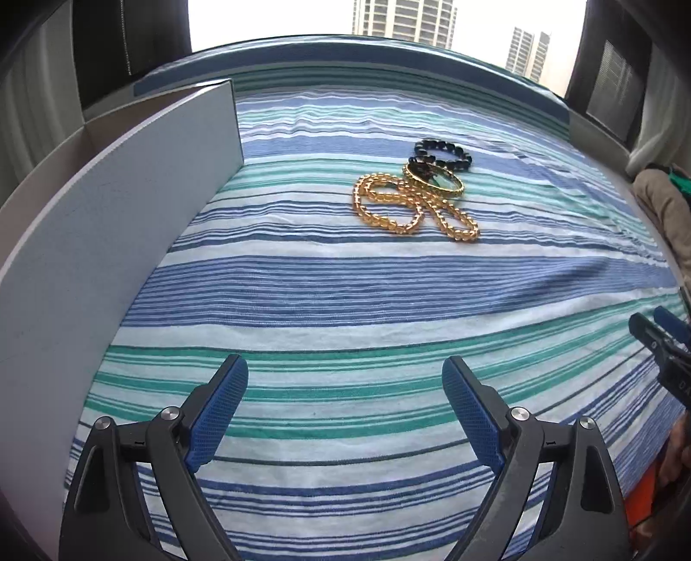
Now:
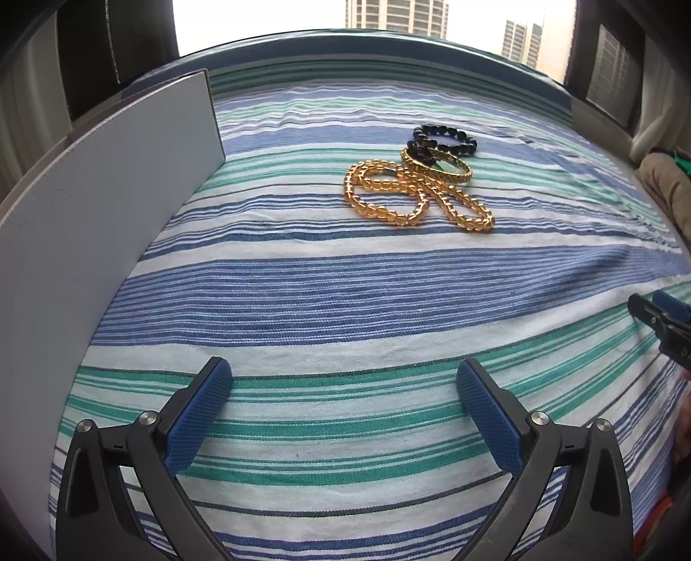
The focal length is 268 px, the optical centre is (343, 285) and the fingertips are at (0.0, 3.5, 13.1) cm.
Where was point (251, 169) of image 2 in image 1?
[269, 175]
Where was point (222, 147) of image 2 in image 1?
[241, 152]
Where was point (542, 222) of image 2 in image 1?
[524, 234]
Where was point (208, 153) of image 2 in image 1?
[229, 157]
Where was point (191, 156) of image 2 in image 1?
[216, 160]
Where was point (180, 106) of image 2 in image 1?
[207, 115]
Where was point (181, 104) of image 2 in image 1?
[208, 114]
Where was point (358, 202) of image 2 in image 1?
[365, 212]
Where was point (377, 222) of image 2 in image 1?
[379, 230]
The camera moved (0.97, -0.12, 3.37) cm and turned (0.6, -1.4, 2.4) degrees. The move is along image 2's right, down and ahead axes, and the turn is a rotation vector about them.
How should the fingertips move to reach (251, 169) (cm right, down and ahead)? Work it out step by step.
In image 1: (269, 175)
Lens distortion: too large to triangulate
Estimated depth ≈ 21.2 cm
Right of the camera ≈ -8.1 cm
Down from the camera ≈ -10.3 cm
Offset = (right, down, depth) - fingertips = (-8.1, -10.3, 21.2) - (0.0, 3.5, 13.1) = (-8.1, -13.8, 8.1) cm
Between the fingers? no
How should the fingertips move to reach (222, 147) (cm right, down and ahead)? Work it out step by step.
In image 1: (241, 152)
Lens distortion: too large to triangulate
Estimated depth ≈ 21.5 cm
Right of the camera ≈ -11.7 cm
Down from the camera ≈ -13.3 cm
Offset = (right, down, depth) - fingertips = (-11.7, -13.3, 21.5) - (0.0, 3.5, 13.1) = (-11.7, -16.8, 8.4) cm
Between the fingers? no
